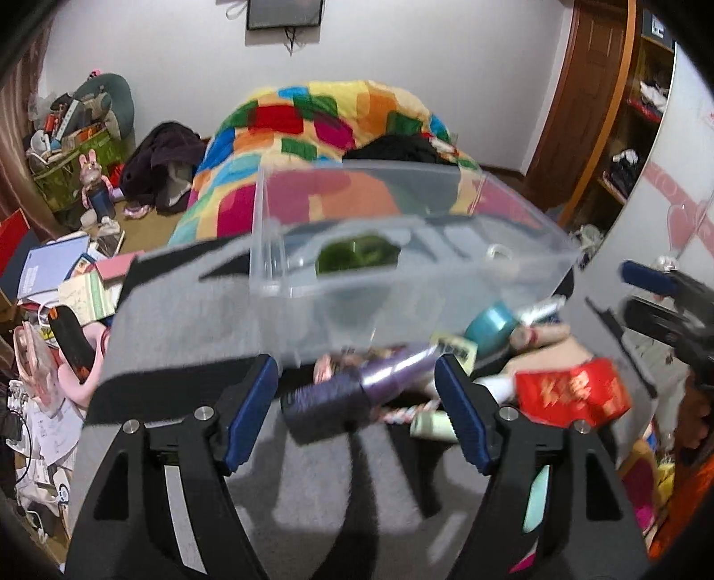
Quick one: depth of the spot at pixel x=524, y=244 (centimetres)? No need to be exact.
about 25 cm
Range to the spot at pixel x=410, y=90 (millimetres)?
about 1432 mm
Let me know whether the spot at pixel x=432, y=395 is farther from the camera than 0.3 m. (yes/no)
no
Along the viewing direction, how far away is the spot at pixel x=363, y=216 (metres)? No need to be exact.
about 0.28 m
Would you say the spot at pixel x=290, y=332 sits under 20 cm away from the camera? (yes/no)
yes
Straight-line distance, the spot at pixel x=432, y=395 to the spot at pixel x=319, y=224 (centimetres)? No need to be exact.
about 20 cm
